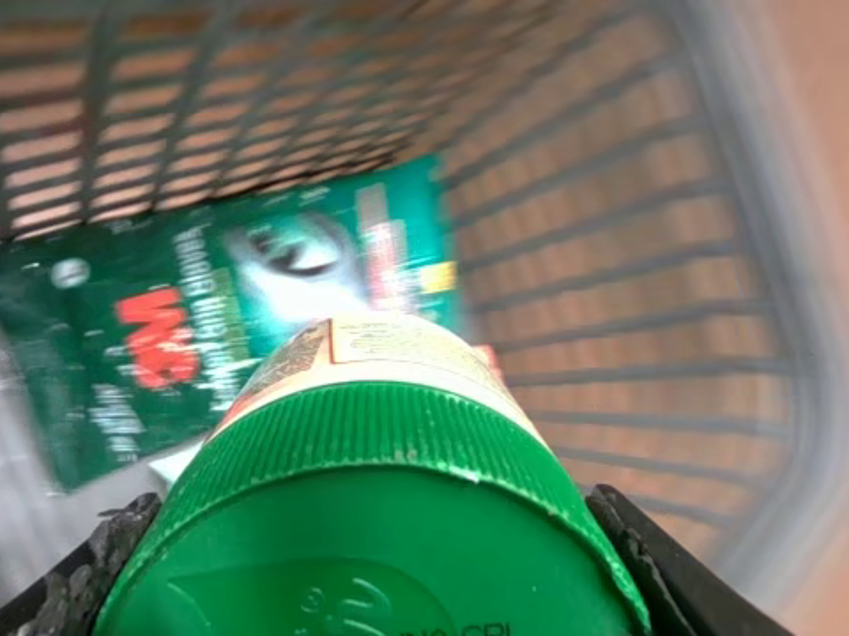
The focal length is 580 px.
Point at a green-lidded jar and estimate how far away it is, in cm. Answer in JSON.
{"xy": [375, 514], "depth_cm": 6.2}
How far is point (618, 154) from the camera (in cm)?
31.8
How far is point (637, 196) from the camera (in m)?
0.320
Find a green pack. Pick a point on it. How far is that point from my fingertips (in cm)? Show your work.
Where the fingertips would meet: at (389, 522), depth ≈ 9.5 cm
Green pack: at (147, 302), depth ≈ 33.2 cm
Ahead = object depth − fingertip depth = 33.2 − 9.5 = 23.7 cm
Right of the fingertips ≈ -14.2 cm
Down from the fingertips ≈ -4.3 cm
Distance = √(ahead² + right² + down²) = √(23.7² + (-14.2)² + (-4.3)²) = 28.0 cm
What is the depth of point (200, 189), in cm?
31.5
